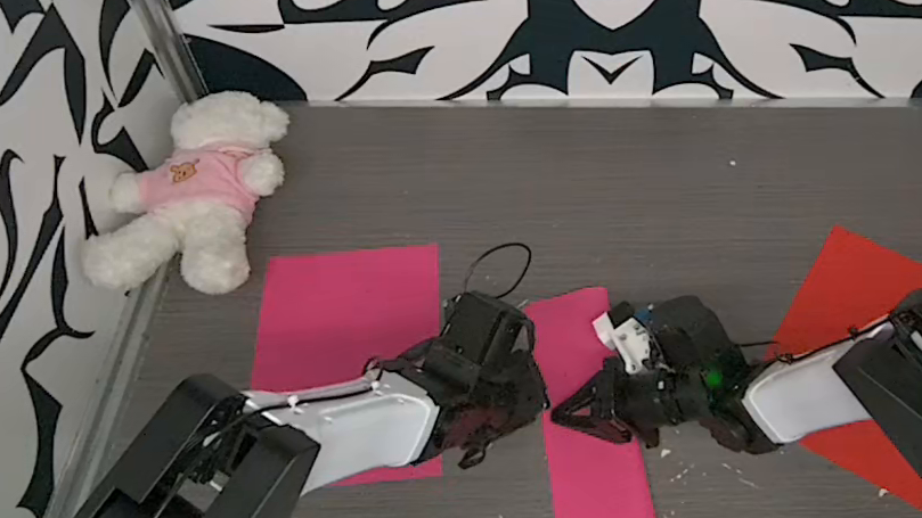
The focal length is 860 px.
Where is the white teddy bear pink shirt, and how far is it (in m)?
(196, 208), 1.015 m
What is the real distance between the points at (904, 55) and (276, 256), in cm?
89.2
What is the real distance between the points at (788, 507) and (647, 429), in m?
0.165
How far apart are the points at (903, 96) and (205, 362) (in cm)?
101.1
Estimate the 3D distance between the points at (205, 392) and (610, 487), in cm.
49.4
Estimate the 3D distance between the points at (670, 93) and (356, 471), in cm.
80.2
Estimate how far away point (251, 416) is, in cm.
51.1
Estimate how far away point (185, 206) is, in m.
1.018
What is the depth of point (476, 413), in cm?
73.1
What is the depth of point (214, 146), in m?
1.064
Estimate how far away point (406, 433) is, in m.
0.636
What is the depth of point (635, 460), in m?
0.893
